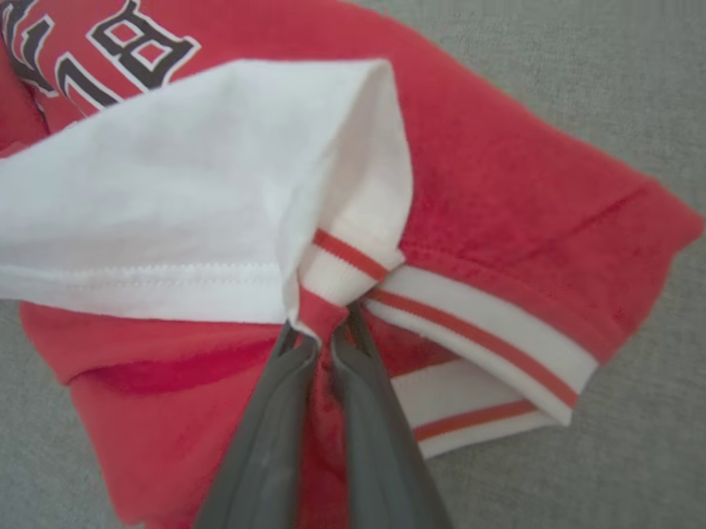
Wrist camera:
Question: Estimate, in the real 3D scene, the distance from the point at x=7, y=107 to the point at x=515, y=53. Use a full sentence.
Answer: A straight line from the point at x=7, y=107 to the point at x=515, y=53 would be 21.5cm long.

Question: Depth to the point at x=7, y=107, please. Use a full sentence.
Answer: As far as I can tell, the point at x=7, y=107 is 14.4cm from the camera.

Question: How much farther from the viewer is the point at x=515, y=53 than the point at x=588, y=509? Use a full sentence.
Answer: The depth of the point at x=515, y=53 exceeds that of the point at x=588, y=509 by 5.7cm.

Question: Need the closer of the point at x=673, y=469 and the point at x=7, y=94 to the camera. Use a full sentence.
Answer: Of the point at x=673, y=469 and the point at x=7, y=94, the camera is closer to the point at x=673, y=469.

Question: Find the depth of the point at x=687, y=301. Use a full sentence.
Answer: The point at x=687, y=301 is at a depth of 9.6cm.

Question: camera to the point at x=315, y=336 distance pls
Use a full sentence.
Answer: Measured from the camera, the point at x=315, y=336 is 8.3cm away.

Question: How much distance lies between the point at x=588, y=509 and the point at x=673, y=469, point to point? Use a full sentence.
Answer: From the point at x=588, y=509 to the point at x=673, y=469 it is 2.2cm.

